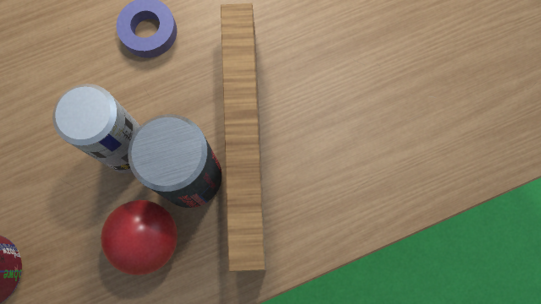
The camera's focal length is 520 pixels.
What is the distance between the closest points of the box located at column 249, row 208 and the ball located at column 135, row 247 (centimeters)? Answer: 5.2
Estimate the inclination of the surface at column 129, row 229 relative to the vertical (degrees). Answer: 82
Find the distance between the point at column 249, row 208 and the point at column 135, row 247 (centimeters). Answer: 10.7
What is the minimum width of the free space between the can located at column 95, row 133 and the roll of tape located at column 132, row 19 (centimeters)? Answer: 7.9
